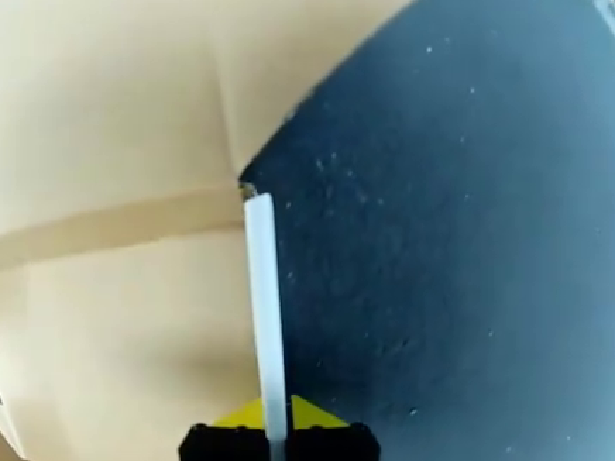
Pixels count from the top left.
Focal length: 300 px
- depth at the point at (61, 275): 3.7 inches
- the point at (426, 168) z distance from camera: 4.2 inches
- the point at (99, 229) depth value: 3.7 inches
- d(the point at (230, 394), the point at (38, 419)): 4.8 inches
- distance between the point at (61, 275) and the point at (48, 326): 1.1 inches
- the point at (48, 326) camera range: 3.7 inches
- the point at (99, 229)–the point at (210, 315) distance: 2.2 inches
